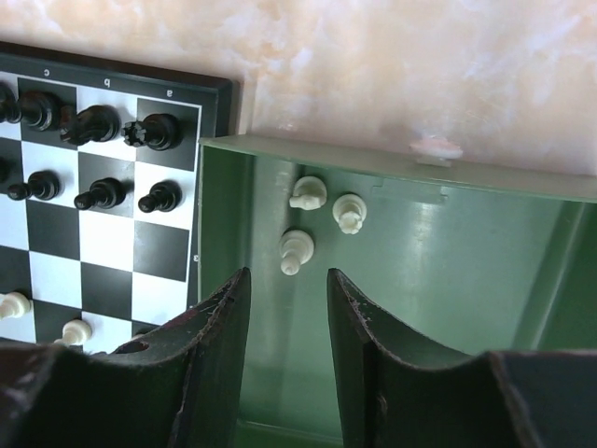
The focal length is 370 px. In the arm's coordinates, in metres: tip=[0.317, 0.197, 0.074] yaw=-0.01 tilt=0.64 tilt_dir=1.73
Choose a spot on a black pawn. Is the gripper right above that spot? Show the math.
Black pawn: pixel (164, 196)
Where the gripper would land: (300, 247)
Error right in the image: about -0.067 m
Error up in the image: about 0.026 m
Image right, in the arm's axes = (cos(yaw), sin(yaw)) = (cos(-0.01), sin(-0.01)) = (1.000, -0.010)
Image up, in the arm's axes = (-sin(yaw), cos(yaw)) = (0.010, 1.000)
Move = error right * image right + error up * image up = -0.067 * (1.000, -0.010) + 0.026 * (0.010, 1.000) = (-0.067, 0.027) m
Target = tip + move = (0.317, 0.197) + (-0.067, 0.027) = (0.250, 0.224) m
Length of the move = sqrt((-0.067)^2 + 0.027^2) = 0.072 m
Lined up (within 0.02 m)? 0.072 >= 0.02, so no
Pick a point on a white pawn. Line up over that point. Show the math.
White pawn: pixel (77, 330)
Where the gripper would land: (300, 247)
Error right in the image: about -0.132 m
Error up in the image: about -0.057 m
Image right, in the arm's axes = (cos(yaw), sin(yaw)) = (cos(-0.01), sin(-0.01)) = (1.000, -0.010)
Image up, in the arm's axes = (-sin(yaw), cos(yaw)) = (0.010, 1.000)
Move = error right * image right + error up * image up = -0.132 * (1.000, -0.010) + (-0.057) * (0.010, 1.000) = (-0.133, -0.056) m
Target = tip + move = (0.317, 0.197) + (-0.133, -0.056) = (0.184, 0.141) m
Length of the move = sqrt((-0.133)^2 + (-0.056)^2) = 0.144 m
Already lined up (within 0.02 m)? 0.144 >= 0.02, so no
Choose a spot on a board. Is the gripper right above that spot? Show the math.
Board: pixel (117, 270)
Where the gripper would land: (300, 247)
Error right in the image: about -0.105 m
Error up in the image: about -0.019 m
Image right, in the arm's axes = (cos(yaw), sin(yaw)) = (cos(-0.01), sin(-0.01)) = (1.000, -0.010)
Image up, in the arm's axes = (-sin(yaw), cos(yaw)) = (0.010, 1.000)
Move = error right * image right + error up * image up = -0.105 * (1.000, -0.010) + (-0.019) * (0.010, 1.000) = (-0.105, -0.018) m
Target = tip + move = (0.317, 0.197) + (-0.105, -0.018) = (0.212, 0.179) m
Length of the move = sqrt((-0.105)^2 + (-0.018)^2) = 0.107 m
Lined up (within 0.02 m)? 0.107 >= 0.02, so no
